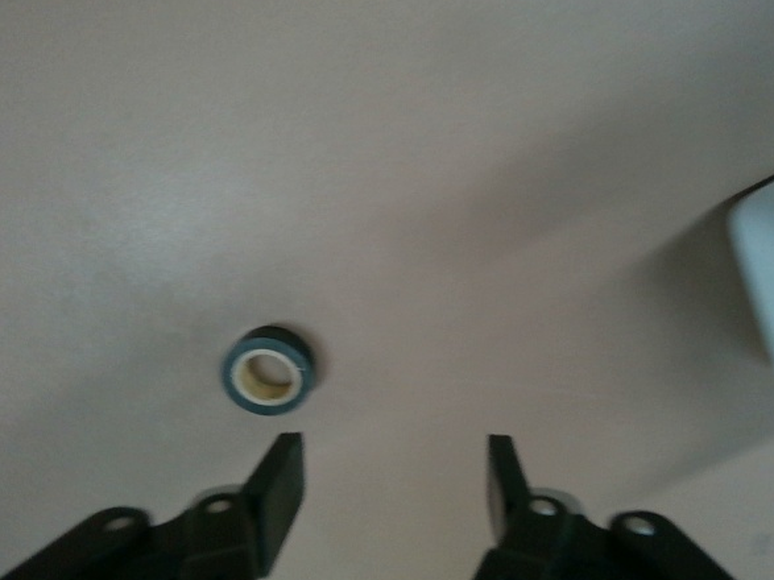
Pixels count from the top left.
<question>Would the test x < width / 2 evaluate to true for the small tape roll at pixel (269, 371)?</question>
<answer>Yes.</answer>
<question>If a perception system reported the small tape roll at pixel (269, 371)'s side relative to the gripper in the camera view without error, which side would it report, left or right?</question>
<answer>Left.</answer>
